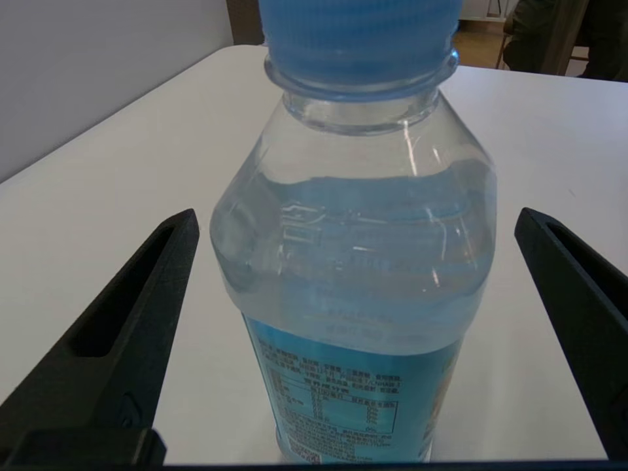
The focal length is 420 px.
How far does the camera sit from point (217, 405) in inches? 7.6 inches
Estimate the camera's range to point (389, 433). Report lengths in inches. 4.4 inches
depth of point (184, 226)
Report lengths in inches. 4.4 inches
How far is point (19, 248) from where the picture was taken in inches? 11.3 inches
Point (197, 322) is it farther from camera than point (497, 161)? No
